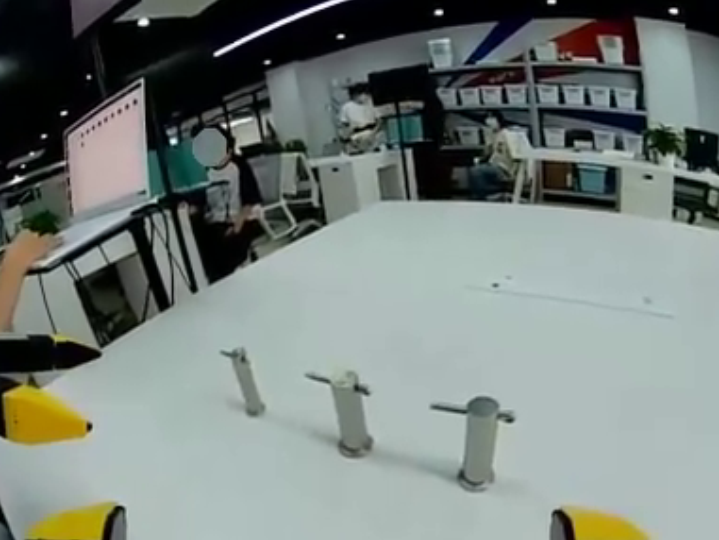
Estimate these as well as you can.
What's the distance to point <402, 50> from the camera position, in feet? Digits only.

16.9

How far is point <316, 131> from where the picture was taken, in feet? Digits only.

20.1

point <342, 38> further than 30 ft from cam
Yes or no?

no

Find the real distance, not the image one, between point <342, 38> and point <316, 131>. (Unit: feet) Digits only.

5.2

